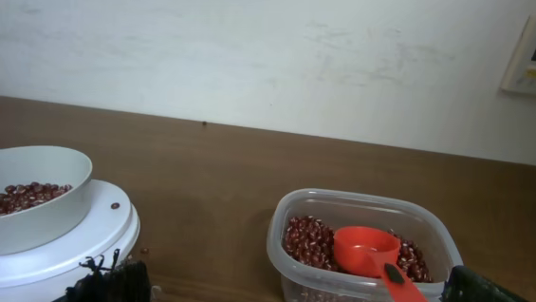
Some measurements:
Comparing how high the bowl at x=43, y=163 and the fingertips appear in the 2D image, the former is higher.
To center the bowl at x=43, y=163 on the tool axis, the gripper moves 26.4 cm left and 5.6 cm down.
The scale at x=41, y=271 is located 26.3 cm from the end effector's fingertips.
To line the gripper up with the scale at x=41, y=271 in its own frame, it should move 21.0 cm left and 10.8 cm down.
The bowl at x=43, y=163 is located 34.2 cm from the end effector's fingertips.
